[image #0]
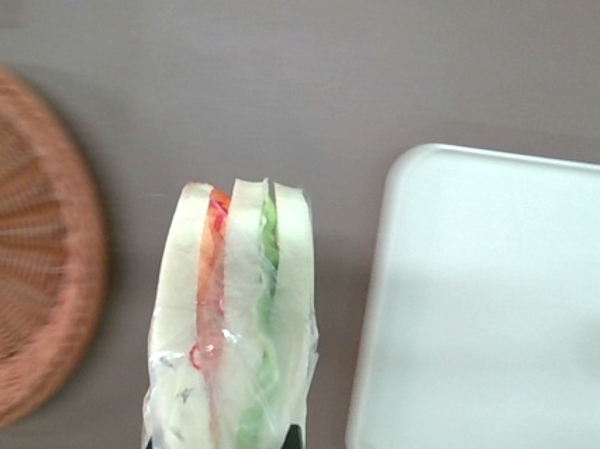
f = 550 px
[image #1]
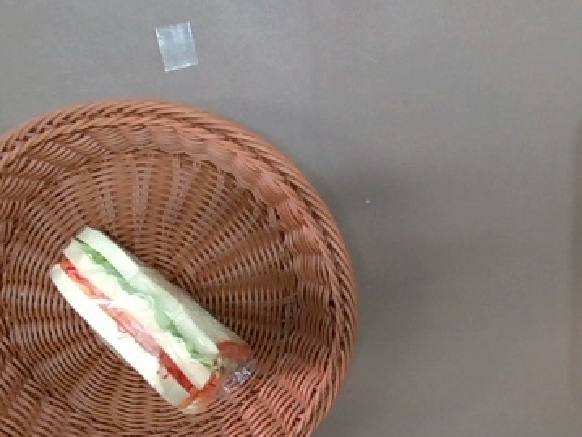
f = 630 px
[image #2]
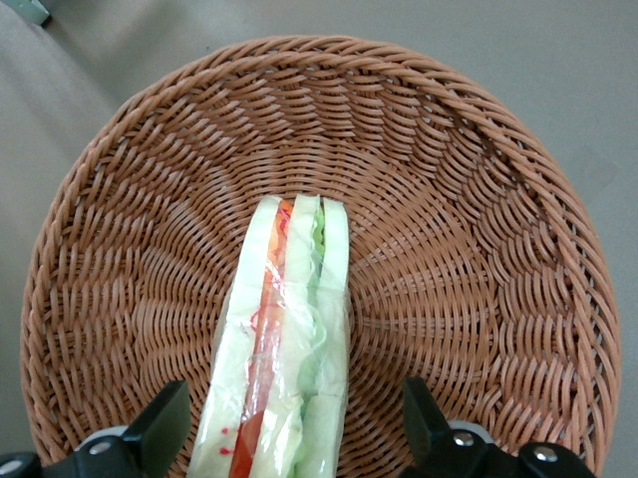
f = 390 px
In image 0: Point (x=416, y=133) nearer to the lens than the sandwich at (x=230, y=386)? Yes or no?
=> no
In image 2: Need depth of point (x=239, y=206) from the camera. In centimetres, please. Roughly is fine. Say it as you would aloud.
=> twenty-four centimetres
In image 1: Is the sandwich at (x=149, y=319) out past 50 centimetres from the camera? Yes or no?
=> no
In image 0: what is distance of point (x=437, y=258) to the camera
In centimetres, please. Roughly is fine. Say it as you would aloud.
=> forty-two centimetres
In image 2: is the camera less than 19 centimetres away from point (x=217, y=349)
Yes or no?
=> yes
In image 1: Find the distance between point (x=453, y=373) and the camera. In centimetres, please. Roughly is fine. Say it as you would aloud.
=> fifty-one centimetres
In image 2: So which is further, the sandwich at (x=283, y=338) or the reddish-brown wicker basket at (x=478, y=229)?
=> the reddish-brown wicker basket
